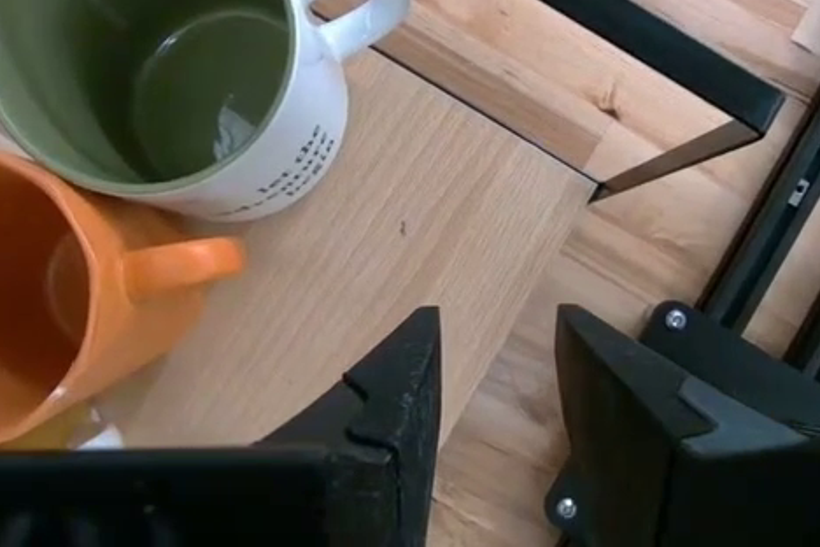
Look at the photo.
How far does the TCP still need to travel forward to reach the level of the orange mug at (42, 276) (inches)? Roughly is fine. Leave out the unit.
5
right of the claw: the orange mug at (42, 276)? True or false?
false
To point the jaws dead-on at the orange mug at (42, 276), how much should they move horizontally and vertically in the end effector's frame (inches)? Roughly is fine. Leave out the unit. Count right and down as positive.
-7, 2
